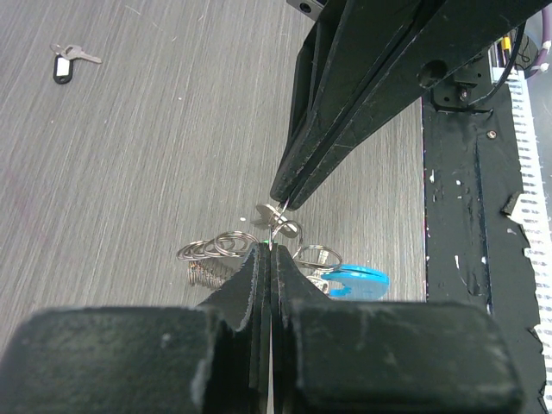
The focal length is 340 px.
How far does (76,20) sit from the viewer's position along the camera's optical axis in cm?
44.9

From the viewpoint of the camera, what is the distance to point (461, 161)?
1.232ft

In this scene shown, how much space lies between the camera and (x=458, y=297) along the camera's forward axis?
12.84 inches

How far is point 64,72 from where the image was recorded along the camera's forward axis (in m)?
0.416

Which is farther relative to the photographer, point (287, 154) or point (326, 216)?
point (326, 216)

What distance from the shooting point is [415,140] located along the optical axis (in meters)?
0.386

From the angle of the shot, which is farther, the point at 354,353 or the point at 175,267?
the point at 175,267

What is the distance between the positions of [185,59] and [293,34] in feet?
0.471

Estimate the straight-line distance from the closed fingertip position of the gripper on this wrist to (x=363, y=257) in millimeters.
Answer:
214

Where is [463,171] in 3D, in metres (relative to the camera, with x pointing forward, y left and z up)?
(0.372, -0.207, 0.042)

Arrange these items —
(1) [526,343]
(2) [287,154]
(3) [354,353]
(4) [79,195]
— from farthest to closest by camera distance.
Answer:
(4) [79,195] → (1) [526,343] → (2) [287,154] → (3) [354,353]

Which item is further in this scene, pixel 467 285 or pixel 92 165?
pixel 92 165

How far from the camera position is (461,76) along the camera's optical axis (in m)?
0.403

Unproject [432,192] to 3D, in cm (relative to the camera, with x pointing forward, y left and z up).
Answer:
(36.4, -16.8, 1.7)

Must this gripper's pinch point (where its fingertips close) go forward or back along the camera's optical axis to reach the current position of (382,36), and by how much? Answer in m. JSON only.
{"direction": "back", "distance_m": 0.042}

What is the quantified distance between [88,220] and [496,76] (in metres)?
0.507

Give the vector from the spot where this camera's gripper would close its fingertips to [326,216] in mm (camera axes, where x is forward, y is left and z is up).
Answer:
(206, -55, 10)

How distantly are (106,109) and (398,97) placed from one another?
383 mm

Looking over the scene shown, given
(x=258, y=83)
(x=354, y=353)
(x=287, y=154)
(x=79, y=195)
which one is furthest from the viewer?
(x=258, y=83)

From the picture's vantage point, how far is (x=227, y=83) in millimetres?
414

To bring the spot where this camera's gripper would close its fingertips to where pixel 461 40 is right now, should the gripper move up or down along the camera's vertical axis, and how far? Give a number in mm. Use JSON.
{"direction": "up", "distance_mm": 69}

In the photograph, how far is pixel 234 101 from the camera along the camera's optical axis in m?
0.404

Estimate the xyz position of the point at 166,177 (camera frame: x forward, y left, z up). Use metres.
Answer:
(0.371, 0.120, 0.035)

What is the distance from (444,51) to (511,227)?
1.039ft

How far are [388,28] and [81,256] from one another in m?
0.348

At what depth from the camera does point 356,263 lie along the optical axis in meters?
0.339

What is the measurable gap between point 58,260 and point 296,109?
308 millimetres
